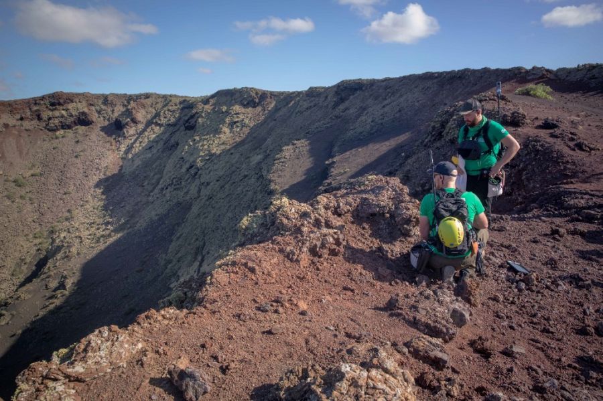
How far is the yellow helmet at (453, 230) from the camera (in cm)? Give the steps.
Edge pixels: (451, 216), (450, 248)
Real size ~ 29.6 cm
Size in the image = sqrt((451 - 450)**2 + (248 - 216)**2) = 32 px
Focal length ~ 360 px
Distance = focal length * real size / size in the image = 360 * 29.6 / 32 = 333.0 cm
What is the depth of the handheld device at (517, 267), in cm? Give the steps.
Edge pixels: (506, 262), (529, 273)
Real size ~ 28.1 cm
Size in the image = sqrt((529 - 506)**2 + (273 - 262)**2) = 25 px
Distance = focal length * real size / size in the image = 360 * 28.1 / 25 = 404.6 cm
